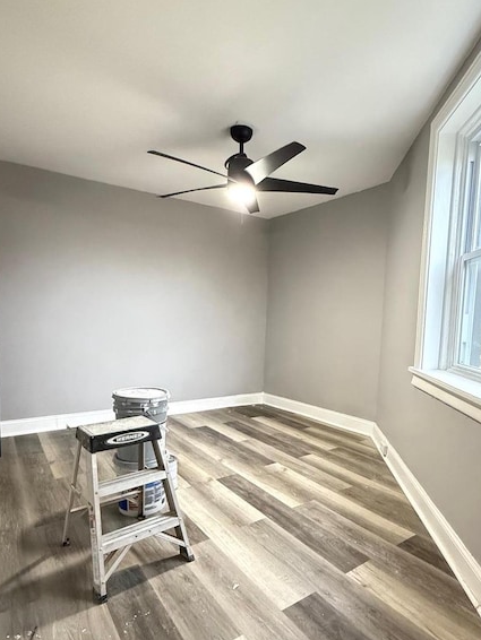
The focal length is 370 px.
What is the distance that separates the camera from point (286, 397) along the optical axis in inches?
189

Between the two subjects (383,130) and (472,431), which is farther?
(383,130)

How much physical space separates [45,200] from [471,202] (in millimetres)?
3677

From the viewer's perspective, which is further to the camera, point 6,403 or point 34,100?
point 6,403

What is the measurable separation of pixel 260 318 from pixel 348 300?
1465mm

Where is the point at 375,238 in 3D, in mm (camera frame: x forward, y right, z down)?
(3824, 1418, -810)

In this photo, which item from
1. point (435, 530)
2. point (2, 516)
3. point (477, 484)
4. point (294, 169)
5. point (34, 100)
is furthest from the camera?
point (294, 169)

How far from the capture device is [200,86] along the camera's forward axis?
7.88 feet

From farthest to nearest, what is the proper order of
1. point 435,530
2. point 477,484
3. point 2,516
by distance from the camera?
point 2,516 > point 435,530 > point 477,484

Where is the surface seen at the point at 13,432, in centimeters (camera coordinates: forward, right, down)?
(365, -216, 113)

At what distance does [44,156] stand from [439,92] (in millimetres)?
3154

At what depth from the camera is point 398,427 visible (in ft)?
9.01

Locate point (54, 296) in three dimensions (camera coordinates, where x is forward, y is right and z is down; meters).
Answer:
(3.91, -1.81, -0.18)

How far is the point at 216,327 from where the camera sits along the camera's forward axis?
4856mm

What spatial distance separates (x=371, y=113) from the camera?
2.55 m

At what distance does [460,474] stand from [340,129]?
7.92 ft

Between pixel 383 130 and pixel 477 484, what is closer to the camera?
pixel 477 484

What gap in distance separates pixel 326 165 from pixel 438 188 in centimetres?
127

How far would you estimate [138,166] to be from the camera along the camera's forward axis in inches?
144

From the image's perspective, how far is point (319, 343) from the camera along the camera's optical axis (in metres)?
4.39

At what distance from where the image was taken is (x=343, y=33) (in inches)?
74.7

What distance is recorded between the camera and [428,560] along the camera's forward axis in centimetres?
165

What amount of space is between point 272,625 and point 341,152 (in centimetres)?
322
